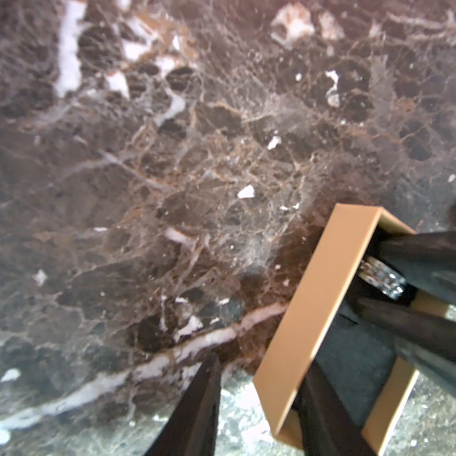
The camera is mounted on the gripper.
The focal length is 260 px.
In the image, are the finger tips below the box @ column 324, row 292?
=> yes
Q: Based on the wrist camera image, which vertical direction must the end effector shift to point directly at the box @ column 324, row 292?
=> up
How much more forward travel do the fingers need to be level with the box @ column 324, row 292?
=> roughly 0.6 centimeters
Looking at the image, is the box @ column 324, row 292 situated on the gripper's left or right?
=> right
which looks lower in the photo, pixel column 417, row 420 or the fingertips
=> pixel column 417, row 420
